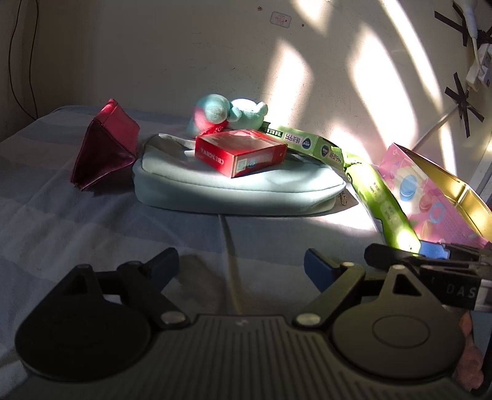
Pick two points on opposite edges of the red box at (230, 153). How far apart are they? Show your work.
Physical size ≈ 10.0 cm
Endpoints: (195, 156), (286, 150)
Size in the image = √((286 - 195)² + (156 - 150)²) = 91 px
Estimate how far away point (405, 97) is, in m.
0.360
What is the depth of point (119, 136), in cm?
17.2
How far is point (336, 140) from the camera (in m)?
0.434
